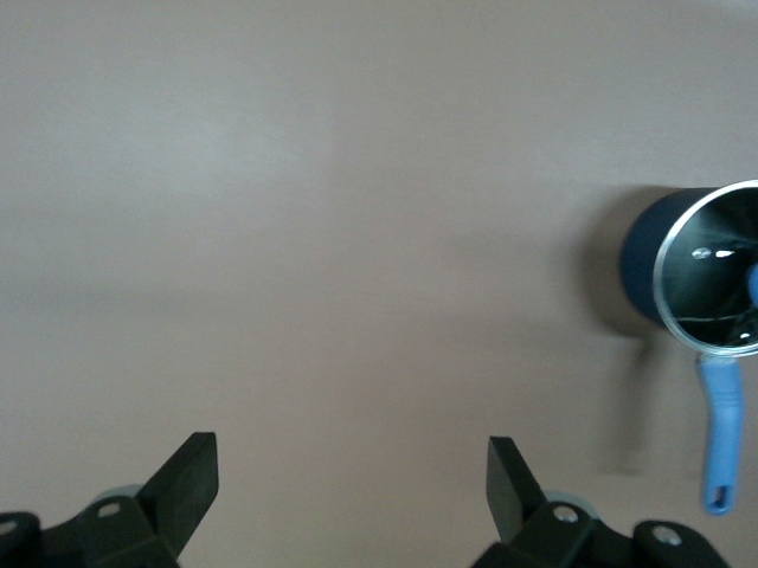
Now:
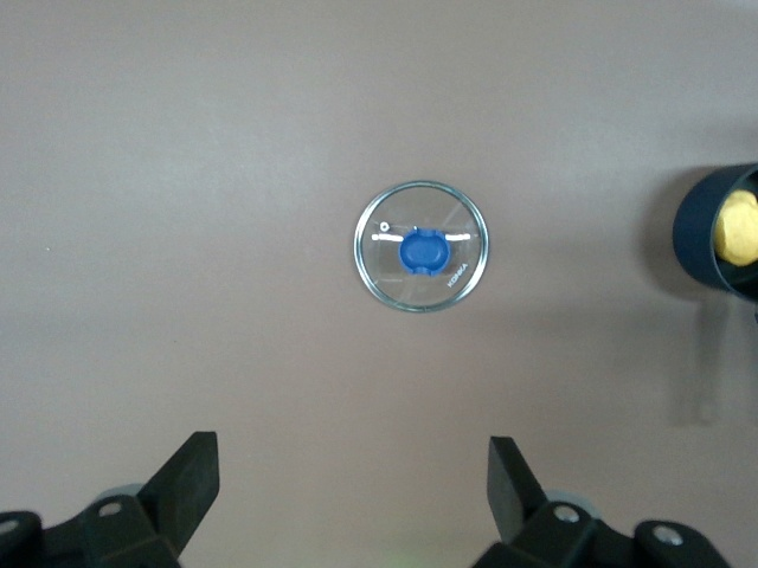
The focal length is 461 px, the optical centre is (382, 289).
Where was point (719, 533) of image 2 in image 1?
out of view
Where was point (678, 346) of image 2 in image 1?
[609, 385]
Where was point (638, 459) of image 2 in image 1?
hidden
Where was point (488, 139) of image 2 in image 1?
[416, 126]
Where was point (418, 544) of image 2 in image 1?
out of view
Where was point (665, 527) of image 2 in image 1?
on the gripper
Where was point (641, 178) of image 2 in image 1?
[587, 191]
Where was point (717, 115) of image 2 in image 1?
[678, 129]
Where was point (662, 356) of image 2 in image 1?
[591, 395]
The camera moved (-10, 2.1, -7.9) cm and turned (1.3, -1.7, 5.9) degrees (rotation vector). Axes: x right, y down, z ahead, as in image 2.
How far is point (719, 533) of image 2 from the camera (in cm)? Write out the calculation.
Match in image 1: out of view, so can't triangulate
Depth ≈ 66.5 cm
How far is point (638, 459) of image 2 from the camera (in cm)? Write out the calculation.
Match in image 1: hidden, so can't triangulate
Depth ≈ 64.8 cm
